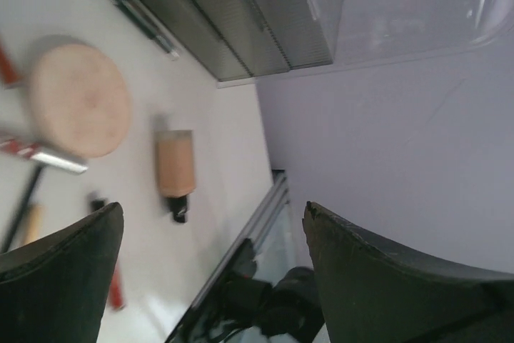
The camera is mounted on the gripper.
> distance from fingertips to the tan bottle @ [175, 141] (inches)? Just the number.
7.0
